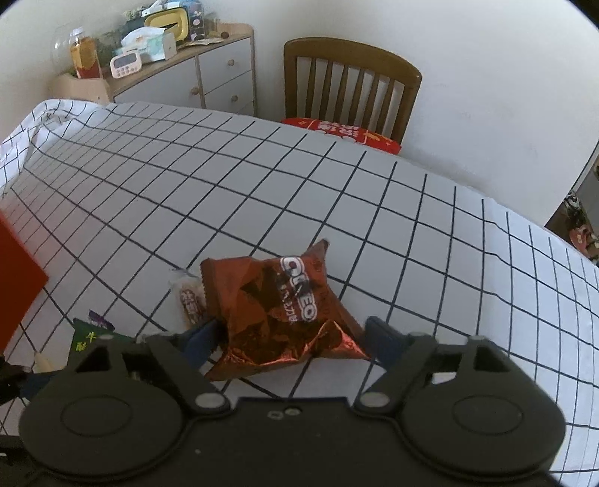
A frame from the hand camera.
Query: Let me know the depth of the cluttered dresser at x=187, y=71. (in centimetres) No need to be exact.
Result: about 59 centimetres
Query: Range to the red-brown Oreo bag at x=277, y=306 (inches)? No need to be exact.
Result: about 6 inches
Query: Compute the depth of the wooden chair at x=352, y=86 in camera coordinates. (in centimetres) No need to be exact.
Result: about 77 centimetres
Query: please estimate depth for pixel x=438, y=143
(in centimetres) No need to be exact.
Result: about 80 centimetres
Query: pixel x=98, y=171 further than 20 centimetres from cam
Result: yes
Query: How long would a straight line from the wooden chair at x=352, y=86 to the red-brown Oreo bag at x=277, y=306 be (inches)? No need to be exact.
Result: about 34 inches
